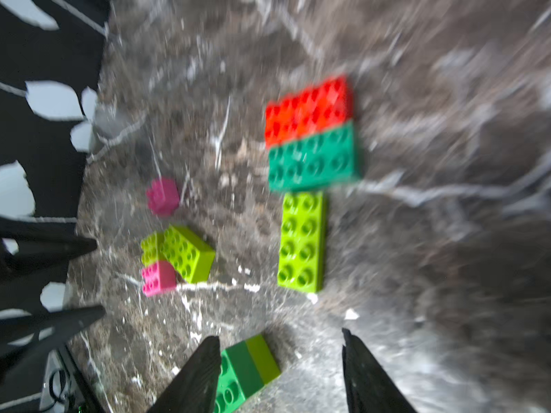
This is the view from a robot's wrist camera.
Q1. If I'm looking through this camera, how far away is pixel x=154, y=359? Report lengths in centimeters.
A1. About 27.6 cm.

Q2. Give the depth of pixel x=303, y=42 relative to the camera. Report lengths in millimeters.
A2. About 198 mm.

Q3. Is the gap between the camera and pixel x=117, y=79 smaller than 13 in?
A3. No.

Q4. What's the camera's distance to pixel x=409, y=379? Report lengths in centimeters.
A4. About 12.3 cm.

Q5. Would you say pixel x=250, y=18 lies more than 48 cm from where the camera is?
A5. No.

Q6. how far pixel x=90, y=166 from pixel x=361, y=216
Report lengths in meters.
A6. About 0.593 m.

